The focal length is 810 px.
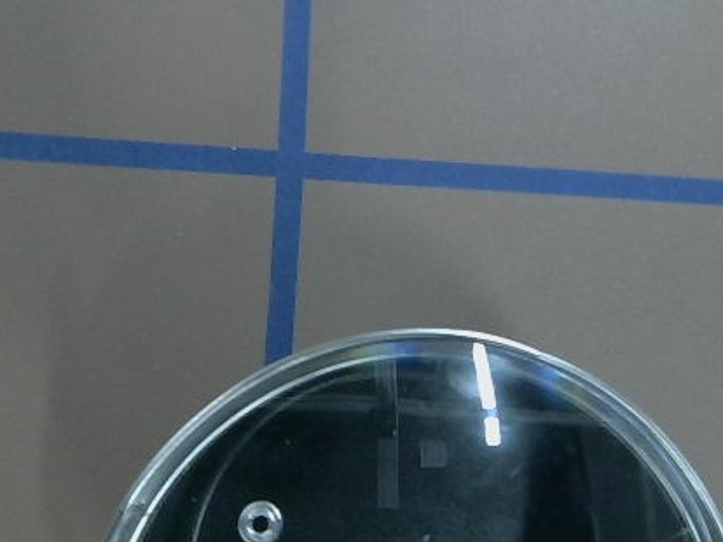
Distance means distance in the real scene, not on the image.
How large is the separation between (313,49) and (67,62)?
0.298ft

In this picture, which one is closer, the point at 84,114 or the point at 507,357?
the point at 507,357

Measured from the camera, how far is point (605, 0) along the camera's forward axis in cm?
31.6

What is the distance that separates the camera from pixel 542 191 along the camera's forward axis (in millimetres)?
308

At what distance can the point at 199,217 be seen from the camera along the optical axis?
0.989 ft

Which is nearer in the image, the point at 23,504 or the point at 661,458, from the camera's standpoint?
the point at 661,458

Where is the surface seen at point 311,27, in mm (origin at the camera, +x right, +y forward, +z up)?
(-19, 310, 92)

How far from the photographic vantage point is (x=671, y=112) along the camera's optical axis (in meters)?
0.313

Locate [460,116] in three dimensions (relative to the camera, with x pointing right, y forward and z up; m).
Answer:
(0.038, 0.309, 0.059)

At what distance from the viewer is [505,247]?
0.305m

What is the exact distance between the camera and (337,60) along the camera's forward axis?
1.014ft

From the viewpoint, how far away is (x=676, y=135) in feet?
1.024

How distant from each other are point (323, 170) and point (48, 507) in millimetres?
158

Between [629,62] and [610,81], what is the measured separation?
11mm

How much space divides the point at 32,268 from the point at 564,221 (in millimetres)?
198

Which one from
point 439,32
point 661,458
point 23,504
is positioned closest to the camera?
point 661,458

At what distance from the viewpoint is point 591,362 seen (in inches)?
11.94

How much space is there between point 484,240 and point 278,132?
0.286 ft

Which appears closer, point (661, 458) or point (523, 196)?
point (661, 458)

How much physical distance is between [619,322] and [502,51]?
11.3 centimetres

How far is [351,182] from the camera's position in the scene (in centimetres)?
30.5

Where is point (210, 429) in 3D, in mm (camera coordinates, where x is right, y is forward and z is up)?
(-43, 231, -45)

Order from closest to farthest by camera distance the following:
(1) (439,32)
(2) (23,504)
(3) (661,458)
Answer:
(3) (661,458)
(2) (23,504)
(1) (439,32)
